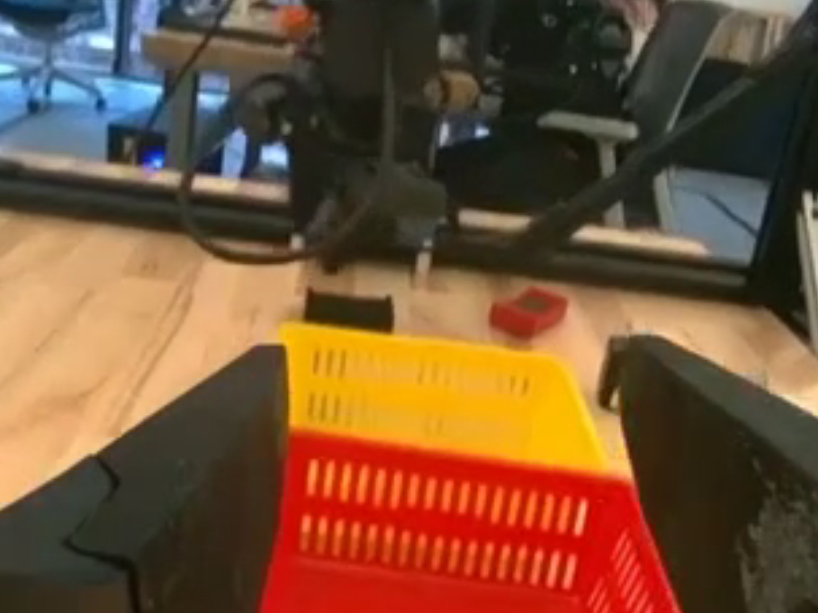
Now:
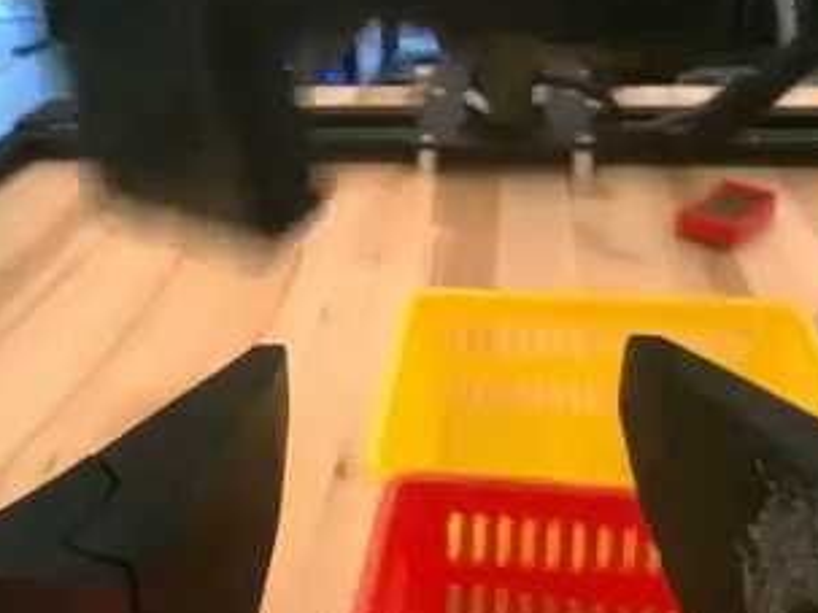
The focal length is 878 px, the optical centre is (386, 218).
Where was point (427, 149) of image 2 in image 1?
[298, 235]
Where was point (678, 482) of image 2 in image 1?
on the gripper
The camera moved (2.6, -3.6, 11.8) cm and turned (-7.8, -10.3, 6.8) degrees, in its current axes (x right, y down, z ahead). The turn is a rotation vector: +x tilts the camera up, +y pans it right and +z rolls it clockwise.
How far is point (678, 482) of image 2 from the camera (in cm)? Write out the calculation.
Same point in image 1: it moves with the camera, so can't triangulate
Depth ≈ 8.9 cm
